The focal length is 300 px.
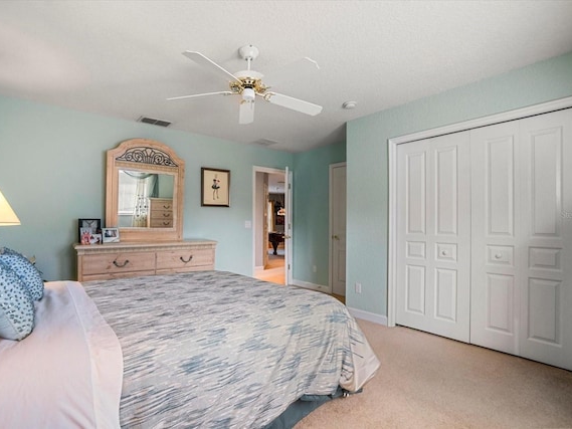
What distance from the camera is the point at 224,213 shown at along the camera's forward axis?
15.3ft

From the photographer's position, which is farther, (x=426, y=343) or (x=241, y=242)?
(x=241, y=242)

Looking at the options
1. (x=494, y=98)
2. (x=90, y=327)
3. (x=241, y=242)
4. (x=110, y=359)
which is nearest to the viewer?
(x=110, y=359)

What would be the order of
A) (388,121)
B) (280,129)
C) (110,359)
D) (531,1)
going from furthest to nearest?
1. (280,129)
2. (388,121)
3. (531,1)
4. (110,359)

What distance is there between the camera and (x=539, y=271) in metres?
2.50

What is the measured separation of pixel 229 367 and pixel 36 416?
2.24 ft

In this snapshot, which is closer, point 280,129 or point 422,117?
point 422,117

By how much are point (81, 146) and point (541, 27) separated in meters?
4.24

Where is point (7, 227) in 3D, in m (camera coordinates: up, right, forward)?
(-0.13, -2.84, 3.01)

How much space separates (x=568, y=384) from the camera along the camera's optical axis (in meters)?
2.19

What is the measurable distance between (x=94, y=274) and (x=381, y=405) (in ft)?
9.39

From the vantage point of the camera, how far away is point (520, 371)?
2.39 meters

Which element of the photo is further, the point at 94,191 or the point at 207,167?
the point at 207,167

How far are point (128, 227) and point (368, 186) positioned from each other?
2942 mm

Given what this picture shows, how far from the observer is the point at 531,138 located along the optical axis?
2559 mm

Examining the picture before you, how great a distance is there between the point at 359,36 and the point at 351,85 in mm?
759

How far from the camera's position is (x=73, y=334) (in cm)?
115

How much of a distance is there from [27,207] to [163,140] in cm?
170

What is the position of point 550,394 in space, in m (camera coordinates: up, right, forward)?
(-1.20, 1.76, 2.07)

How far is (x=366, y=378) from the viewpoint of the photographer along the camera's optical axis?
1.99 m

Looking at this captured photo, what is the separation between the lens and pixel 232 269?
4755 mm

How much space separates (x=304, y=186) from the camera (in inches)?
217

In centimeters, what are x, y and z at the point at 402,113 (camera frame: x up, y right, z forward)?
(109, 124, 329)
